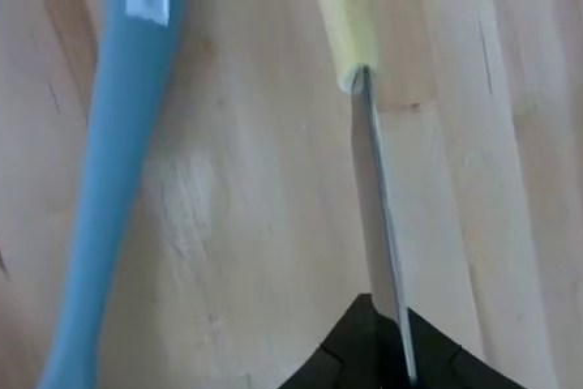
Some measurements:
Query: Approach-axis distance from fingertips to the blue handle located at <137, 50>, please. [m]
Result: 0.043 m
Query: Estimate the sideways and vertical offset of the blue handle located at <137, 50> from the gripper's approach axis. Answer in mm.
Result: left 72 mm, then up 66 mm
